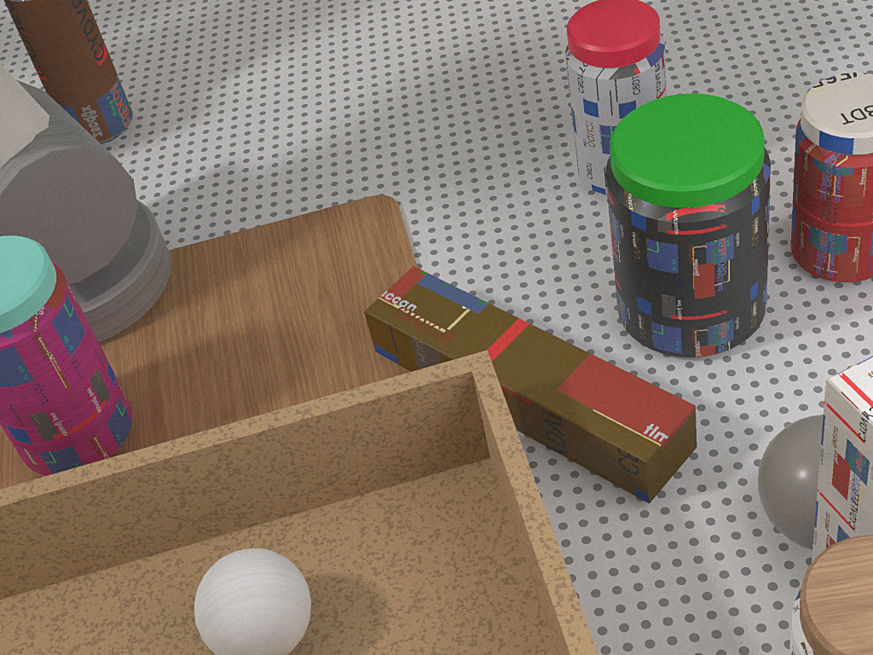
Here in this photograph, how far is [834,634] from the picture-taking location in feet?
1.630

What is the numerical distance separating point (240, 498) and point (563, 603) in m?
0.205

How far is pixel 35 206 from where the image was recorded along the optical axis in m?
0.763

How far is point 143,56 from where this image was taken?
106.4 cm

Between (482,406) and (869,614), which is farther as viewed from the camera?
(482,406)

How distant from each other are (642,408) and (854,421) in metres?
0.185

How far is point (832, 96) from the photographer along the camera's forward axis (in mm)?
716

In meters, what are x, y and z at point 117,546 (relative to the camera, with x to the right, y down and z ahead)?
(-0.169, 0.116, 0.700)

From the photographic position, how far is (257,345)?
81.3 cm

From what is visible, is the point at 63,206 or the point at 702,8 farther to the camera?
the point at 702,8

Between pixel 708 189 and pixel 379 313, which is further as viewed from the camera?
pixel 379 313

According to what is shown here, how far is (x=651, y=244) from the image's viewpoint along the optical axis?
69.2 centimetres

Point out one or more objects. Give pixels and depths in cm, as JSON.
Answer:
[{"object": "jar", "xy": [690, 223], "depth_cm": 67.3}, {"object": "box", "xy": [542, 382], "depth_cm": 70.7}]

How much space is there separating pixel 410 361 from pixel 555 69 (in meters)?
0.303

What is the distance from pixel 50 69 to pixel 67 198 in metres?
0.204

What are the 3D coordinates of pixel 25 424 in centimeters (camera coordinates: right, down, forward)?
(-22.6, 5.3, 72.4)

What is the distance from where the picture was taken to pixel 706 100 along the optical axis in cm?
70.5

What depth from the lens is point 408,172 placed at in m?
0.909
